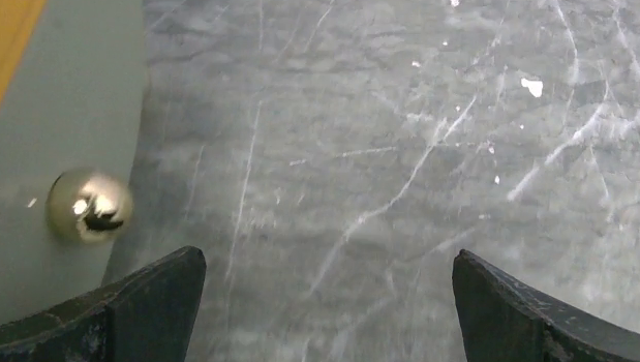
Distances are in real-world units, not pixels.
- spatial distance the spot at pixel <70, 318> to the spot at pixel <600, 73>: 27 cm
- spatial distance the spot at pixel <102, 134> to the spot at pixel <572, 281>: 20 cm
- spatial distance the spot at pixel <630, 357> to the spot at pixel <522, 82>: 20 cm
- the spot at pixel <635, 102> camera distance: 23 cm
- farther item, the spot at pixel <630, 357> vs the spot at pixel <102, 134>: The spot at pixel <102, 134>
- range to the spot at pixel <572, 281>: 19 cm
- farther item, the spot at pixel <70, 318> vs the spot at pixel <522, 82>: The spot at pixel <522, 82>
